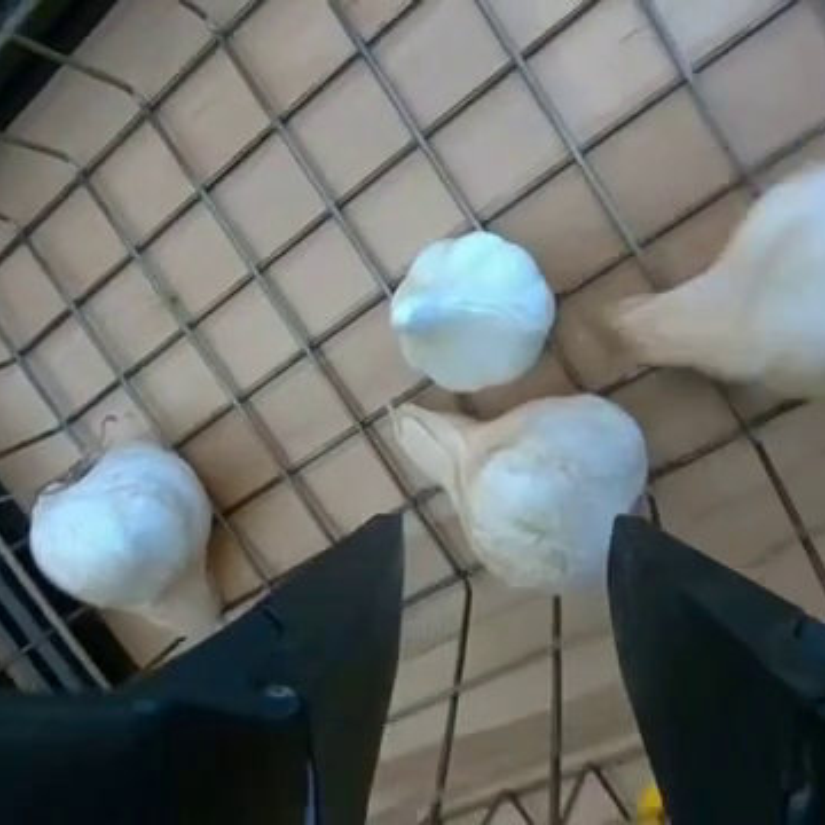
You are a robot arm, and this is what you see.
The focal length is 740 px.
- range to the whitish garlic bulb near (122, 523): 7.5 in
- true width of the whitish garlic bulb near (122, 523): 1.8 in
